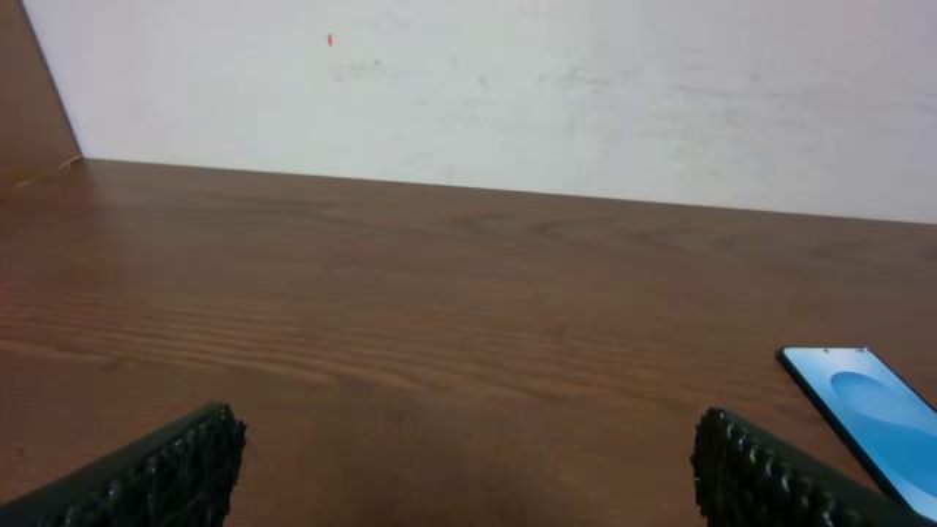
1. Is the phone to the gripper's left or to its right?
right
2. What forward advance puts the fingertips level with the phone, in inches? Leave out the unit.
6.5
